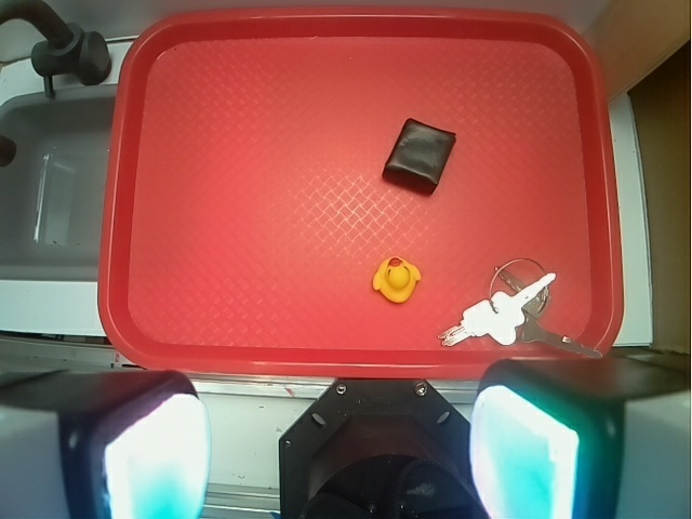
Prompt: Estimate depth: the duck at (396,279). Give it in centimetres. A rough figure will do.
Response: Its depth is about 28 centimetres.

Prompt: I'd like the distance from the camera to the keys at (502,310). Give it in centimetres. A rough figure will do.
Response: That's 27 centimetres.

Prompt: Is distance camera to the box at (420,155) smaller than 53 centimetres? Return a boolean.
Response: true

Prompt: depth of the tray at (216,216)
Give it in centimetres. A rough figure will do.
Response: The depth is 29 centimetres.

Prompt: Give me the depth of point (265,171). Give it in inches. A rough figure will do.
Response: About 12 inches.

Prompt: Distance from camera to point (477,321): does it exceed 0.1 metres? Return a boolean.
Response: true

